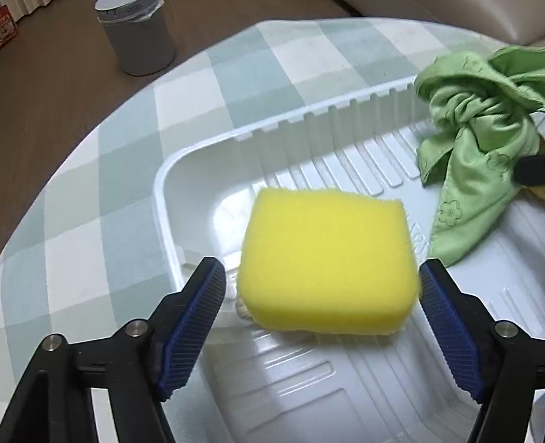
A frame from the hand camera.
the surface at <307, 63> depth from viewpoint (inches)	9.2
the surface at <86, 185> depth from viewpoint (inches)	7.9
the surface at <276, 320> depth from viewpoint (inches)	4.1
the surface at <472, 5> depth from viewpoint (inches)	18.9
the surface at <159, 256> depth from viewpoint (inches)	6.9
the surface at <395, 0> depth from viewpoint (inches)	27.4
